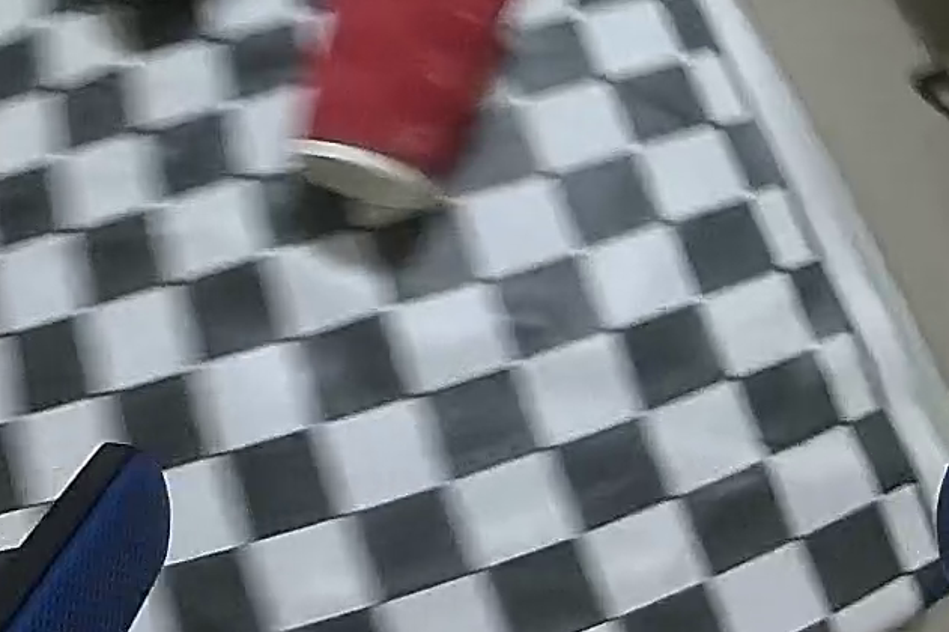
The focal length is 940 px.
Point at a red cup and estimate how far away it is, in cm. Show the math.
Position in the image: (411, 48)
Edge pixels: (319, 49), (494, 87)
Size in the image = √((494 − 319)² + (87 − 49)²) = 179 px
Physical size ≈ 7.5 cm
Distance from the camera = focal length × physical size / size in the image = 940 × 7.5 / 179 = 39.4 cm
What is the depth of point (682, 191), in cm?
43.7
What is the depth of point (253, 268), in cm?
39.4
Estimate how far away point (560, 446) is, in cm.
38.4
